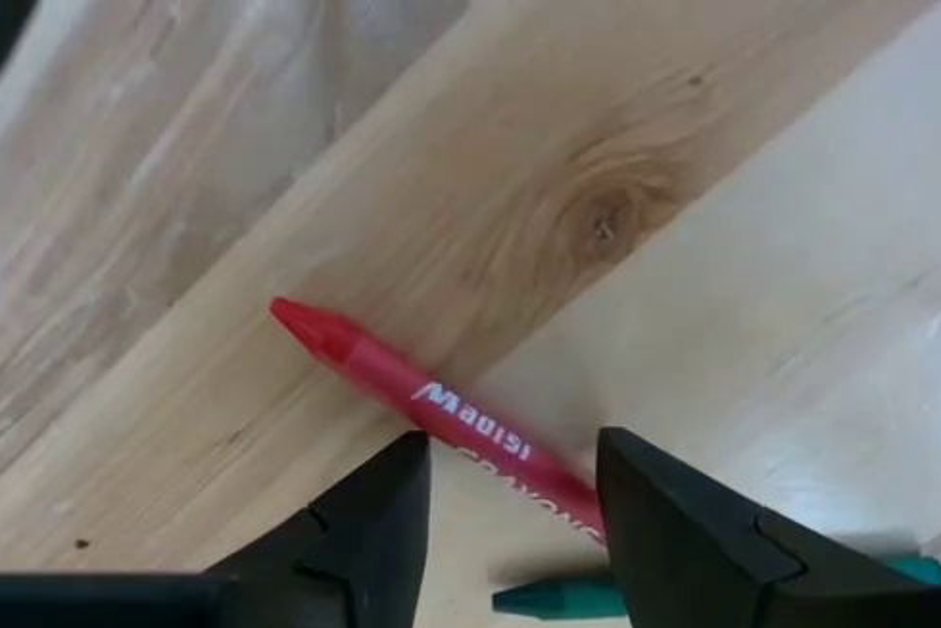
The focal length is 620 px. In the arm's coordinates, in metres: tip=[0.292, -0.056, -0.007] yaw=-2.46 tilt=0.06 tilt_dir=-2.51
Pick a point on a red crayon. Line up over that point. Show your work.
Red crayon: at (419, 398)
Going straight down, the gripper lands at: (519, 460)
Error right in the image: about -0.018 m
Error up in the image: about 0.013 m
Image right, in the arm's axes = (cos(yaw), sin(yaw)) = (cos(-2.46), sin(-2.46)) = (-0.777, -0.630)
Image up, in the arm's axes = (-sin(yaw), cos(yaw)) = (0.630, -0.777)
Move = error right * image right + error up * image up = -0.018 * (-0.777, -0.630) + 0.013 * (0.630, -0.777) = (0.022, 0.001) m
Target = tip + move = (0.292, -0.056) + (0.022, 0.001) = (0.314, -0.055) m
Length of the move = sqrt(0.022^2 + 0.001^2) = 0.022 m
Lined up to begin with (within 0.02 m)? 0.022 >= 0.02, so no
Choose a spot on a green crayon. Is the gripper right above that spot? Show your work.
Green crayon: at (563, 600)
Going straight down, the gripper lands at: (519, 460)
Error right in the image: about 0.010 m
Error up in the image: about -0.031 m
Image right, in the arm's axes = (cos(yaw), sin(yaw)) = (cos(-2.46), sin(-2.46)) = (-0.777, -0.630)
Image up, in the arm's axes = (-sin(yaw), cos(yaw)) = (0.630, -0.777)
Move = error right * image right + error up * image up = 0.010 * (-0.777, -0.630) + (-0.031) * (0.630, -0.777) = (-0.027, 0.018) m
Target = tip + move = (0.292, -0.056) + (-0.027, 0.018) = (0.265, -0.038) m
Length of the move = sqrt((-0.027)^2 + 0.018^2) = 0.032 m
Lined up (within 0.02 m)? 0.032 >= 0.02, so no
